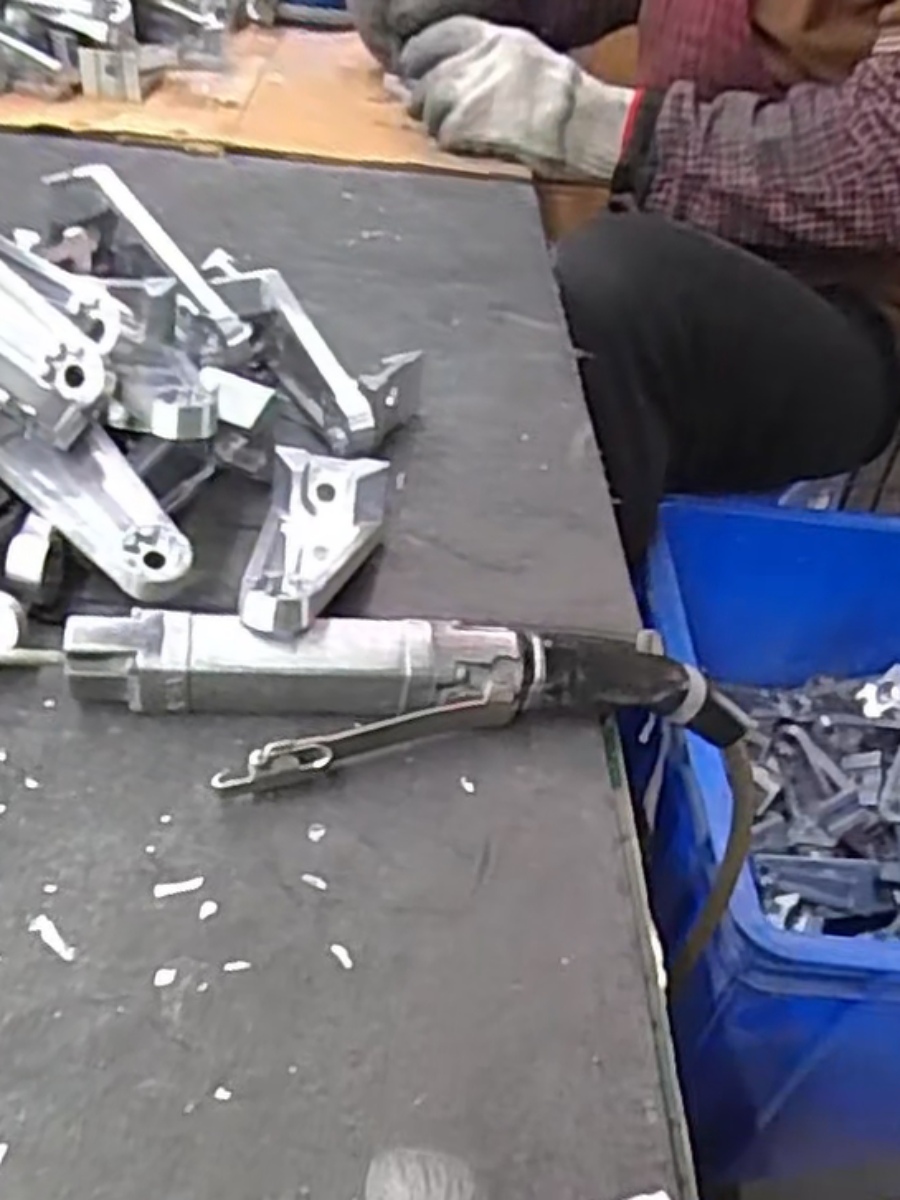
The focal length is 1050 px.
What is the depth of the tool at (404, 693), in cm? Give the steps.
Edge pixels: (74, 697), (743, 720)
Actual size across the line of sight ≈ 21.7 cm
Apparent size = √((743 − 74)² + (720 − 697)²) = 669 px
Distance = focal length × actual size ÷ apparent size = 1050 × 21.7 ÷ 669 = 34.1 cm
